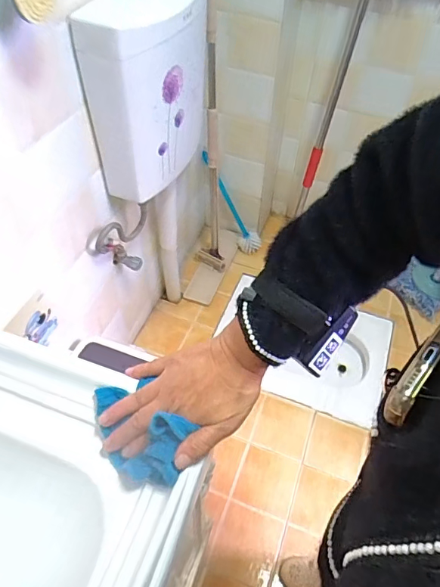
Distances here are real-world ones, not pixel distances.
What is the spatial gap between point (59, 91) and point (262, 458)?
1.05m

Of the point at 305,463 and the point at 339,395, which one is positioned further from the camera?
the point at 339,395

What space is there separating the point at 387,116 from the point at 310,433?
1.10m

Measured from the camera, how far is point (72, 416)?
0.48 m

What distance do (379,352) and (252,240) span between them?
649 mm

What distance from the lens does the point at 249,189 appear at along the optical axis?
165.6 cm

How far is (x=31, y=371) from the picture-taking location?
1.614ft

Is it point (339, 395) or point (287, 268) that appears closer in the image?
point (287, 268)

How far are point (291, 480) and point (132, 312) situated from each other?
668 millimetres

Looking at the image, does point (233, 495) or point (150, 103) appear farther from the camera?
point (233, 495)

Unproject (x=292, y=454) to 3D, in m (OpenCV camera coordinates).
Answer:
(0.206, 0.451, 1.312)

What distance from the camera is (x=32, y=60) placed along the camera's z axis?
0.68m

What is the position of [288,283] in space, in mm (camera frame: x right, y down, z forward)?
(56, -9, 366)

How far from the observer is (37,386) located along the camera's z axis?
19.34 inches

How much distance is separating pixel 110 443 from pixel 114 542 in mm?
82

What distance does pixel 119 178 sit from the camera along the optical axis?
1.00m

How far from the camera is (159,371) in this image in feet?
1.48

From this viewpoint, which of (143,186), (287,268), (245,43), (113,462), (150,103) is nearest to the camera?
(287,268)

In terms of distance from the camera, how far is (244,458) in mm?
1298

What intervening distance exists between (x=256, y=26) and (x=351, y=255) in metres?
1.08

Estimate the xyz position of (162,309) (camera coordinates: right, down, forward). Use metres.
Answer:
(-0.205, 0.051, 1.617)

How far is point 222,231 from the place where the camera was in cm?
184.5

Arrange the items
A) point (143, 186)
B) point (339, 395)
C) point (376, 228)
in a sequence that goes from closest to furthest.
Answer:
point (376, 228) < point (143, 186) < point (339, 395)
